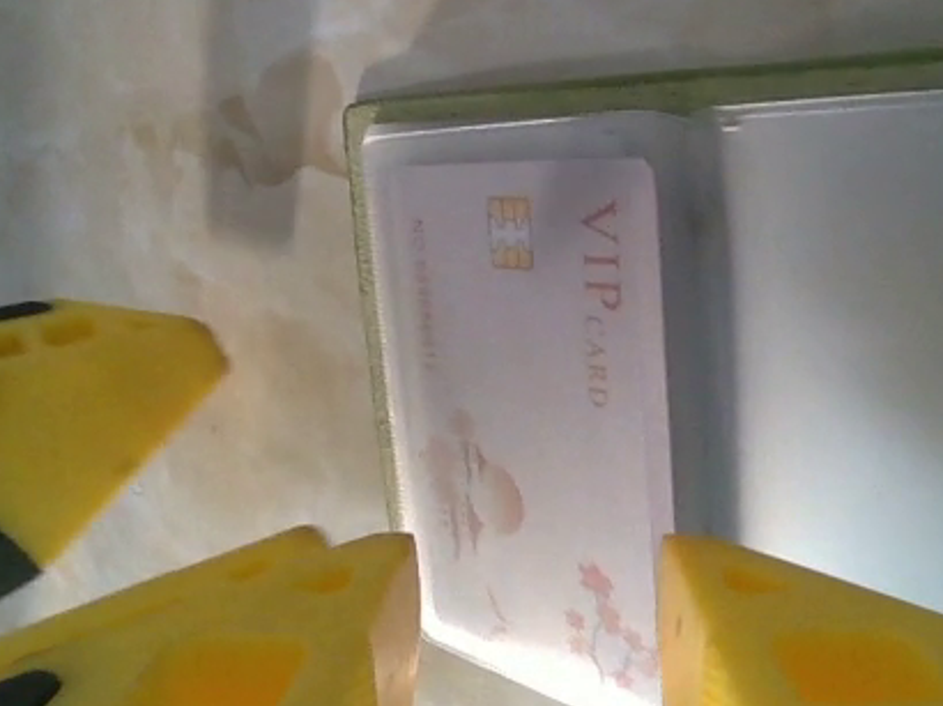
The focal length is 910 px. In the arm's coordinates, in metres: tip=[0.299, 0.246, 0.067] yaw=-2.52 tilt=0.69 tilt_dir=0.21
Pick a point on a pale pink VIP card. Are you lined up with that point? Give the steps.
Pale pink VIP card: at (516, 267)
Going straight down, the gripper lands at: (731, 436)
Gap right in the image ≈ -0.036 m
Gap up in the image ≈ 0.021 m
Image right, in the arm's axes = (cos(yaw), sin(yaw)) = (cos(-2.52), sin(-2.52)) = (-0.813, -0.582)
Image up, in the arm's axes = (-sin(yaw), cos(yaw)) = (0.582, -0.813)
Move = gap right × image right + gap up × image up = -0.036 × (-0.813, -0.582) + 0.021 × (0.582, -0.813) = (0.041, 0.004) m
Goal = tip + move = (0.299, 0.246) + (0.041, 0.004) = (0.340, 0.250) m
Distance to move = √(0.041² + 0.004²) = 0.041 m
Lined up (within 0.02 m)? 0.041 ≥ 0.02, so no
